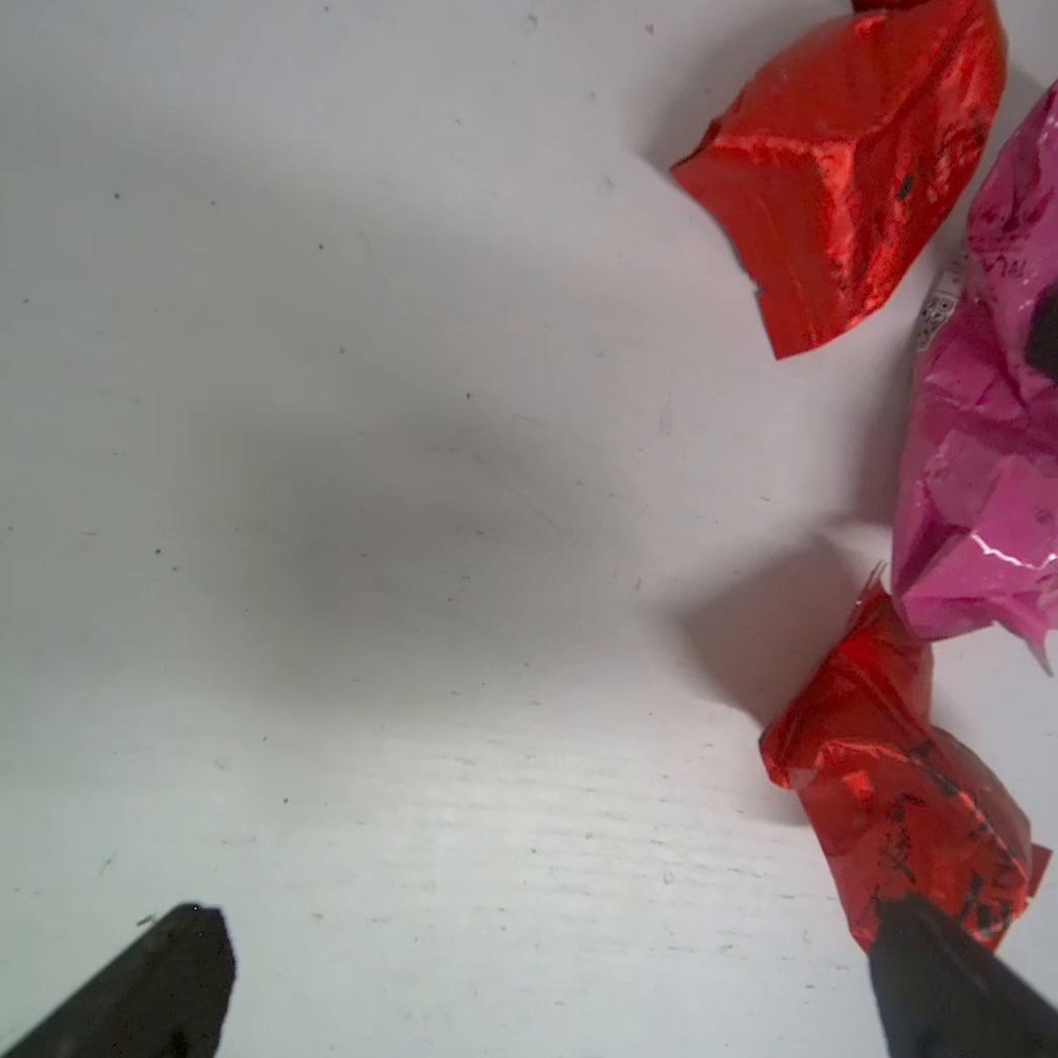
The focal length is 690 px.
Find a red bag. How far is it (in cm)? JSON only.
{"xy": [829, 171], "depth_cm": 14.1}
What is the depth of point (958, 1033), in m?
0.08
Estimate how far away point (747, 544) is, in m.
0.17
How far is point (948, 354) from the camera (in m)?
0.16
